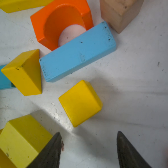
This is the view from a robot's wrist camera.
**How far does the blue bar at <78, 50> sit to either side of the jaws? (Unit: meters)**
Left by 0.011 m.

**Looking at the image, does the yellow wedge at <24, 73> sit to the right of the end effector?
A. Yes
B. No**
B

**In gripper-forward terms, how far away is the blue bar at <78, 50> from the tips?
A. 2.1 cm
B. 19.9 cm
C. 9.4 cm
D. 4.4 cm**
D

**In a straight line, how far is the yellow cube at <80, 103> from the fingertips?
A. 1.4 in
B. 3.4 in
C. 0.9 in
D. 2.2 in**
A

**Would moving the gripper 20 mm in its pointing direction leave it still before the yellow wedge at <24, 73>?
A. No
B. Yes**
B

